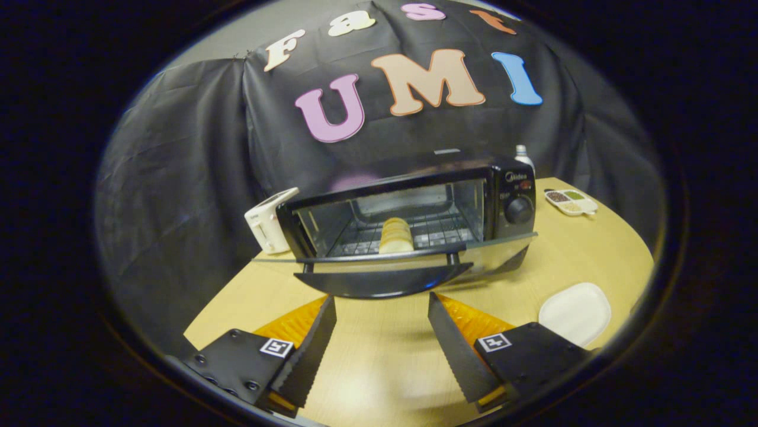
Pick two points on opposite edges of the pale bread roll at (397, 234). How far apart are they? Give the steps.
True span ≈ 4.5 cm
Edges: (381, 236), (411, 233)
Span in the image = √((411 - 381)² + (236 - 233)²) = 30 px
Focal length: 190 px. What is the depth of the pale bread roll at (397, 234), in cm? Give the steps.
Distance from the camera = focal length · true span / span in the image = 190 · 4.5 / 30 = 28.5 cm
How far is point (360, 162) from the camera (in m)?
0.73
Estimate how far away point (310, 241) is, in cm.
28.2
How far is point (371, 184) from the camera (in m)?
0.22
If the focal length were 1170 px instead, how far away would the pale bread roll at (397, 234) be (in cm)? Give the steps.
Distance from the camera = focal length · true span / span in the image = 1170 · 4.5 / 30 = 175.5 cm
